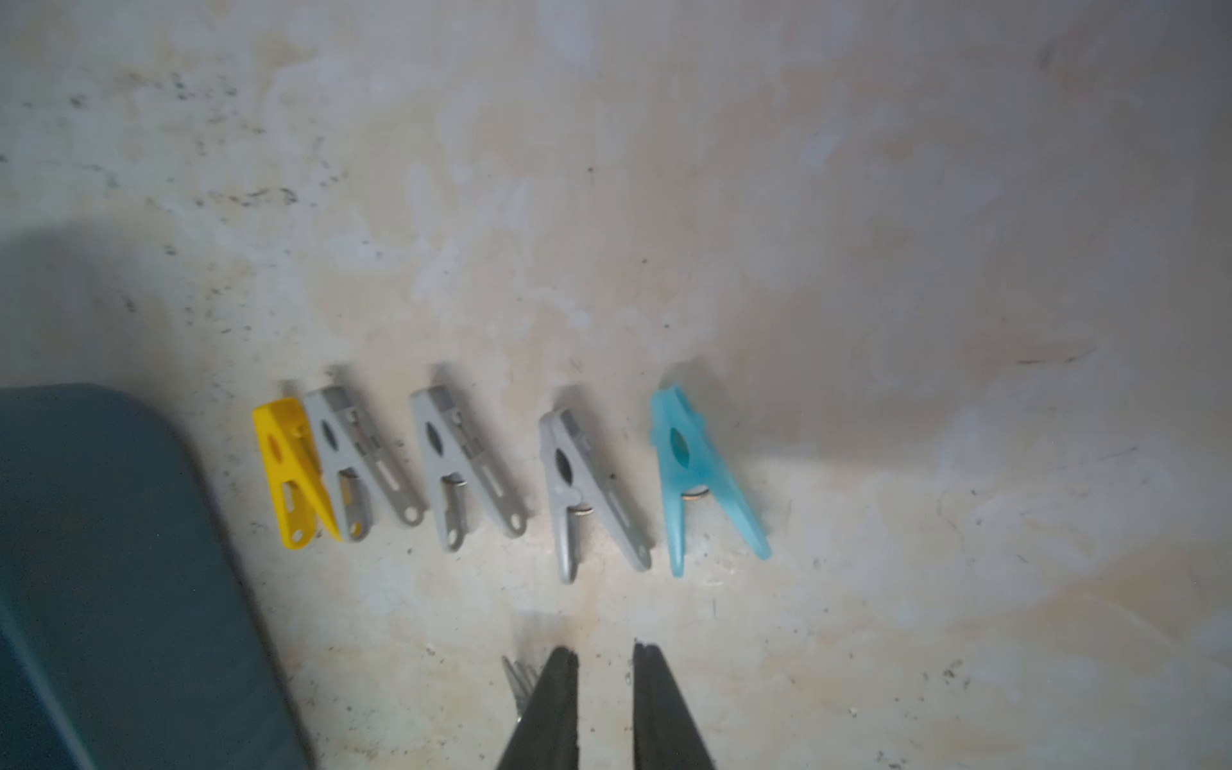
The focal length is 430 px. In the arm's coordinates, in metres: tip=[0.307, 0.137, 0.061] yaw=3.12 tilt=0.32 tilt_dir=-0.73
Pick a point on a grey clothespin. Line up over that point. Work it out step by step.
Grey clothespin: pixel (579, 485)
Spot straight below the gripper: (644, 535)
Gap right in the picture ≈ -0.019 m
Gap up in the picture ≈ 0.016 m
Picture right, in the arm's axes = (cos(yaw), sin(yaw)) = (cos(3.12), sin(3.12)) = (-1.000, 0.022)
Picture up, in the arm's axes = (-sin(yaw), cos(yaw)) = (-0.022, -1.000)
Move = gap right × picture right + gap up × picture up = -0.019 × (-1.000, 0.022) + 0.016 × (-0.022, -1.000) = (0.019, -0.016) m
Target = tip + move = (0.307, 0.137) + (0.019, -0.016) = (0.326, 0.121) m
Length of the move = √(0.019² + (-0.016)²) = 0.025 m
Already lined up (within 0.02 m)? 0.025 ≥ 0.02, so no
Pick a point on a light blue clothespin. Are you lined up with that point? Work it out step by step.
Light blue clothespin: pixel (690, 466)
Spot straight below the gripper: (644, 535)
Gap right in the picture ≈ 0.013 m
Gap up in the picture ≈ 0.024 m
Picture right, in the arm's axes = (cos(yaw), sin(yaw)) = (cos(3.12), sin(3.12)) = (-1.000, 0.022)
Picture up, in the arm's axes = (-sin(yaw), cos(yaw)) = (-0.022, -1.000)
Move = gap right × picture right + gap up × picture up = 0.013 × (-1.000, 0.022) + 0.024 × (-0.022, -1.000) = (-0.014, -0.024) m
Target = tip + move = (0.307, 0.137) + (-0.014, -0.024) = (0.293, 0.113) m
Length of the move = √((-0.014)² + (-0.024)²) = 0.028 m
Lined up (within 0.02 m)? 0.028 ≥ 0.02, so no
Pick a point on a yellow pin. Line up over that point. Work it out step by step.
Yellow pin: pixel (284, 434)
Spot straight below the gripper: (644, 535)
Gap right in the picture ≈ -0.129 m
Gap up in the picture ≈ 0.021 m
Picture right, in the arm's axes = (cos(yaw), sin(yaw)) = (cos(3.12), sin(3.12)) = (-1.000, 0.022)
Picture up, in the arm's axes = (-sin(yaw), cos(yaw)) = (-0.022, -1.000)
Move = gap right × picture right + gap up × picture up = -0.129 × (-1.000, 0.022) + 0.021 × (-0.022, -1.000) = (0.129, -0.024) m
Target = tip + move = (0.307, 0.137) + (0.129, -0.024) = (0.436, 0.113) m
Length of the move = √(0.129² + (-0.024)²) = 0.131 m
Already lined up (within 0.02 m)? 0.131 ≥ 0.02, so no
